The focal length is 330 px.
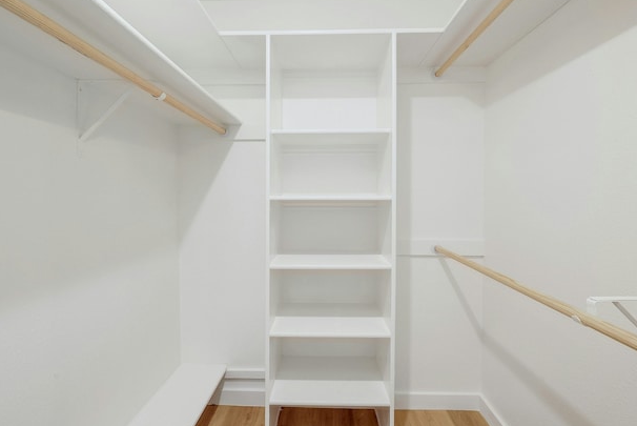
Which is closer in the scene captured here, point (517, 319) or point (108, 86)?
point (108, 86)

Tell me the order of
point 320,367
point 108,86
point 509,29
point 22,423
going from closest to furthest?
point 22,423, point 108,86, point 509,29, point 320,367

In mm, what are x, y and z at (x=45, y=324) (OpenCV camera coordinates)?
(-857, 350, 1014)

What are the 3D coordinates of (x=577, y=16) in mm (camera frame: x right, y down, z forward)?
(934, -709, 1187)

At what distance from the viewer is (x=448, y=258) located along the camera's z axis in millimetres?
1896

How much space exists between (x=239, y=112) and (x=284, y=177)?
0.46 meters

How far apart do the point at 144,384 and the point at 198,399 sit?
0.86 feet

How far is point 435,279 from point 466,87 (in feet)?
3.65

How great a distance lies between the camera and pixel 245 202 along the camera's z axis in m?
1.91

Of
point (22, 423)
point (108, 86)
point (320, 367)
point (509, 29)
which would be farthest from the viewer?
point (320, 367)

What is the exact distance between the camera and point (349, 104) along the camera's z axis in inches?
74.6

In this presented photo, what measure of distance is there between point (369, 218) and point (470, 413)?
4.13ft

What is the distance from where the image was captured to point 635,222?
0.96 m

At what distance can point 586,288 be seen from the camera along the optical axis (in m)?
1.13

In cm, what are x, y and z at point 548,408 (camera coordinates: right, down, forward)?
(93, 79, 132)

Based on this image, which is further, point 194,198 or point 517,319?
point 194,198

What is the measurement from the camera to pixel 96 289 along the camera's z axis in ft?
4.01

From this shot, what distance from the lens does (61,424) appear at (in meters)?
1.07

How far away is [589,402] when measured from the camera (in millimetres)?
1116

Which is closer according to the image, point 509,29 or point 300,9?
point 509,29

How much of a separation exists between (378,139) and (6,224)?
4.85 ft

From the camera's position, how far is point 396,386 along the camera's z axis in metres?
1.90

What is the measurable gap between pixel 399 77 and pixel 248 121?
35.7 inches
